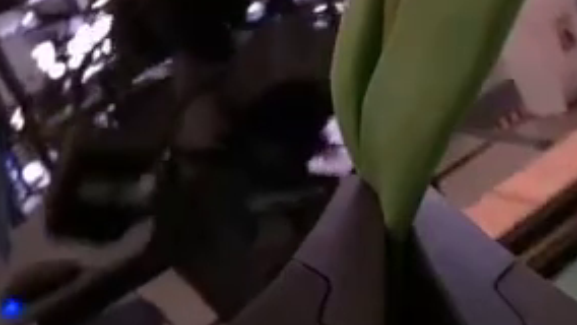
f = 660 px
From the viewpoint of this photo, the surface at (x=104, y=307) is 95.5 centimeters away.
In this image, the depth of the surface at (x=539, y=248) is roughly 59.3 centimeters.
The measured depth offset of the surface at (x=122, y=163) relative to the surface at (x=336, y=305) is 21.0 centimeters.
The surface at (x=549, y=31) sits 270.5 centimeters from the camera.
